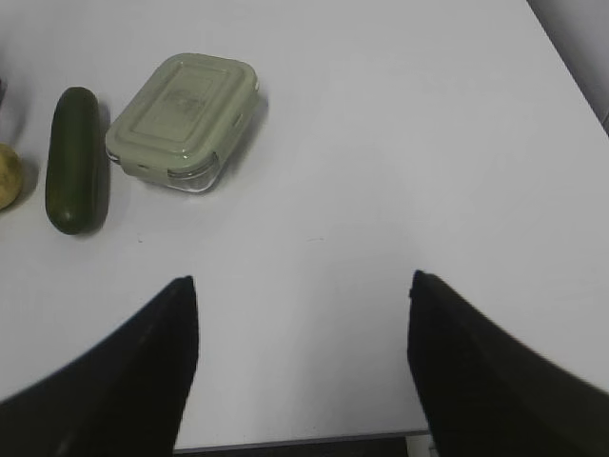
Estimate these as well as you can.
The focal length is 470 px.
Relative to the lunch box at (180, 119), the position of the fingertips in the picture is lower.
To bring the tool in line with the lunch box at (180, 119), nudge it left.
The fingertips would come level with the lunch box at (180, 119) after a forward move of 29.9 centimeters.
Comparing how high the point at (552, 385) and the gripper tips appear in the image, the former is lower.
